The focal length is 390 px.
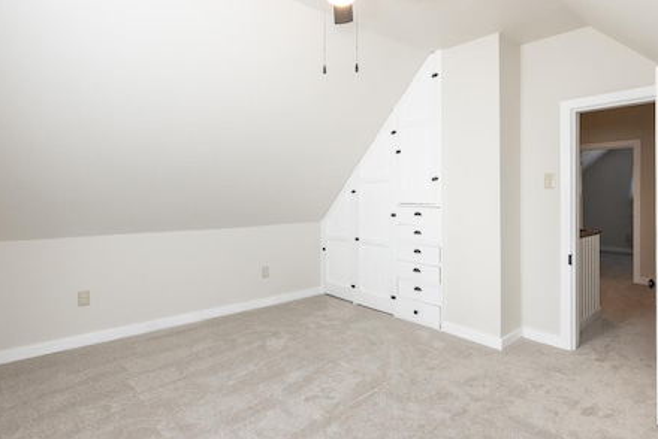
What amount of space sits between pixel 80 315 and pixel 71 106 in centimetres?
188

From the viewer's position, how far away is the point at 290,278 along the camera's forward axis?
4767mm

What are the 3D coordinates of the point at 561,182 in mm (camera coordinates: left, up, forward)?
(-1866, 300, 2994)

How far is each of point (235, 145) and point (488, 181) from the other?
2.15 metres

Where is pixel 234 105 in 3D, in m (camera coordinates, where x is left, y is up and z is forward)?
(0.73, 0.90, 3.02)

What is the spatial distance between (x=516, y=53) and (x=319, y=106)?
1760 millimetres

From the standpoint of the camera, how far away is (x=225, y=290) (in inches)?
169

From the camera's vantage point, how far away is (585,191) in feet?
26.9

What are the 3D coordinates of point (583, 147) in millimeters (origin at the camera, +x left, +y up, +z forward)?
(-3772, 1081, 5455)

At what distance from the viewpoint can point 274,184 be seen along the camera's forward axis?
159 inches

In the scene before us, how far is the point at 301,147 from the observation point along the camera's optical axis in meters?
3.75

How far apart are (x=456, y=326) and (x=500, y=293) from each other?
0.54 metres

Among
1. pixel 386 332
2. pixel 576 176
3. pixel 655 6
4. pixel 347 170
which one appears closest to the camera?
pixel 655 6

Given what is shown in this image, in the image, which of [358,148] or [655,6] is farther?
[358,148]

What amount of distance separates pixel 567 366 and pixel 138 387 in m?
2.96

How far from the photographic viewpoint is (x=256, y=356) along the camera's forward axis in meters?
3.20

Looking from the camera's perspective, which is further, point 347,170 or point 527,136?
point 347,170

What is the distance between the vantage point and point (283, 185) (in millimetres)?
4108

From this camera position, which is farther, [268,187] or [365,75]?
[268,187]

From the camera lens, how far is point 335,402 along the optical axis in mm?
2480

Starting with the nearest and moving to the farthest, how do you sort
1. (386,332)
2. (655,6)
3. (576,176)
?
(655,6), (576,176), (386,332)

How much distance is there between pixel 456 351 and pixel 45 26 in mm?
3427

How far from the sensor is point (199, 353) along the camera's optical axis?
3299 millimetres
